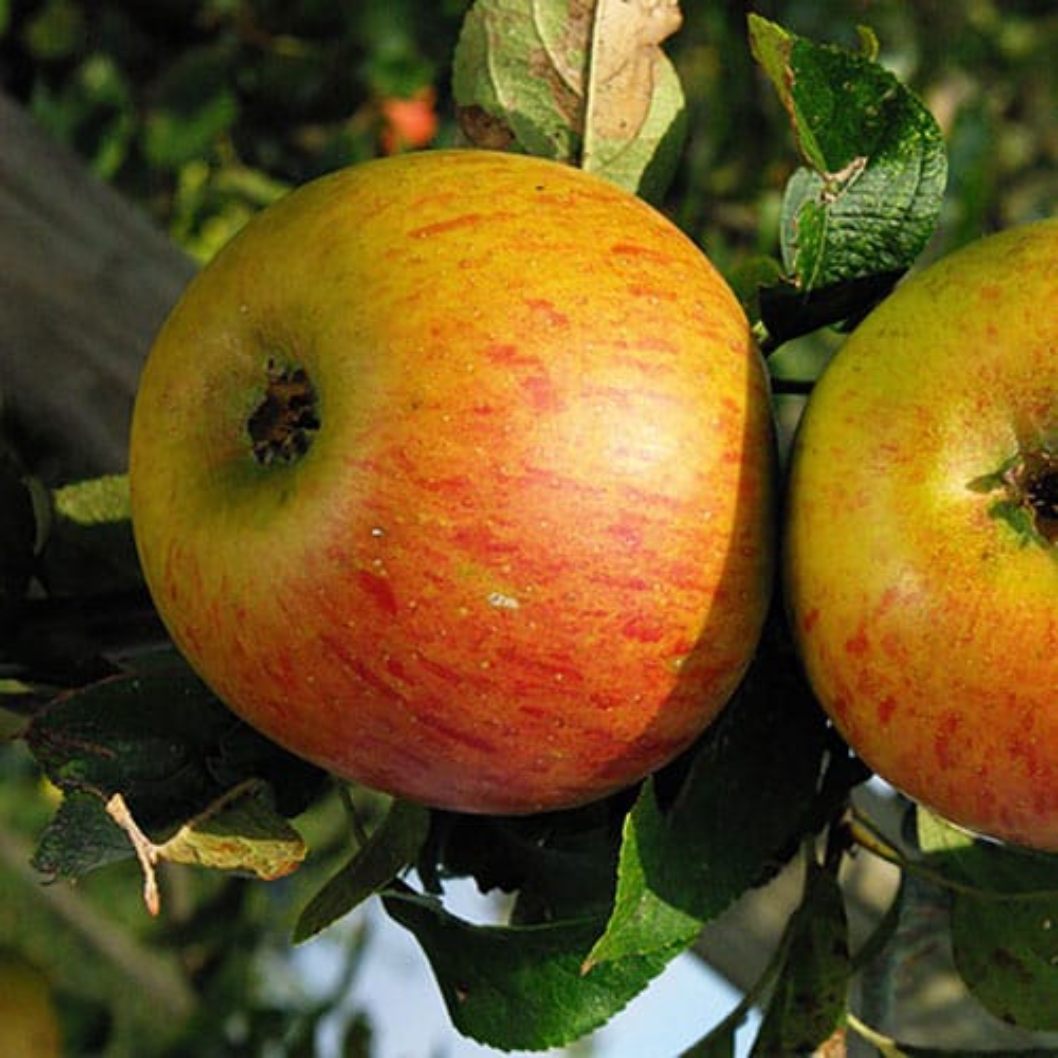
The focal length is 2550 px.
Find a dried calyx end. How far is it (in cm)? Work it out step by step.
Pixel: (284, 415)
Endpoints: (274, 462), (295, 367)
Span in the image = sqrt((295 - 274)**2 + (462 - 367)**2) = 97 px
True span ~ 1.1 cm
Depth = focal length * true span / span in the image = 2550 * 1.1 / 97 = 28.9 cm
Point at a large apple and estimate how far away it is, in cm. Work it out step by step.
Pixel: (462, 481)
Endpoints: (284, 202), (646, 773)
Span in the image = sqrt((646 - 284)**2 + (773 - 202)**2) = 676 px
True span ~ 7.5 cm
Depth = focal length * true span / span in the image = 2550 * 7.5 / 676 = 28.3 cm
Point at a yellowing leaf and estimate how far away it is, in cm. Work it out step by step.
Pixel: (238, 838)
Endpoints: (159, 845), (301, 838)
Span in the image = sqrt((301 - 159)**2 + (845 - 838)**2) = 142 px
True span ~ 1.6 cm
Depth = focal length * true span / span in the image = 2550 * 1.6 / 142 = 28.7 cm
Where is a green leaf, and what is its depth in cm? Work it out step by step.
Pixel: (720, 815)
Endpoints: (604, 961), (807, 690)
Span in the image = sqrt((807 - 604)**2 + (961 - 690)**2) = 339 px
True span ~ 4.2 cm
Depth = focal length * true span / span in the image = 2550 * 4.2 / 339 = 31.6 cm
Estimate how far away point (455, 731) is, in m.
0.283
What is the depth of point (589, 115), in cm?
33.4
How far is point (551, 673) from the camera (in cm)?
28.1
